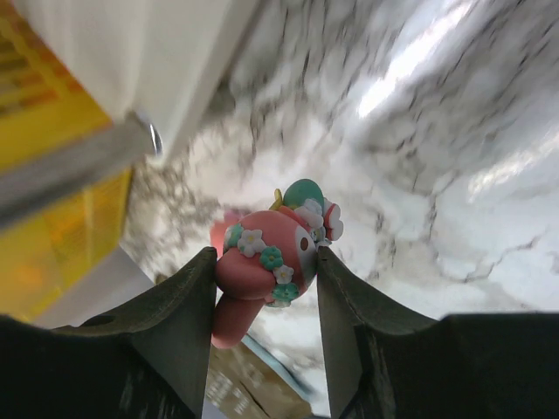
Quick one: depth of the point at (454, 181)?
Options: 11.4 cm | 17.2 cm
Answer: 17.2 cm
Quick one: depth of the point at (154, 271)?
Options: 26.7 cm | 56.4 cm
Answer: 56.4 cm
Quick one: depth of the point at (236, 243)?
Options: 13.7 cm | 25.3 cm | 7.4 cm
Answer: 13.7 cm
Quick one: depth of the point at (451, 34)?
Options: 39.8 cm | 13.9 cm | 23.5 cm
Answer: 13.9 cm
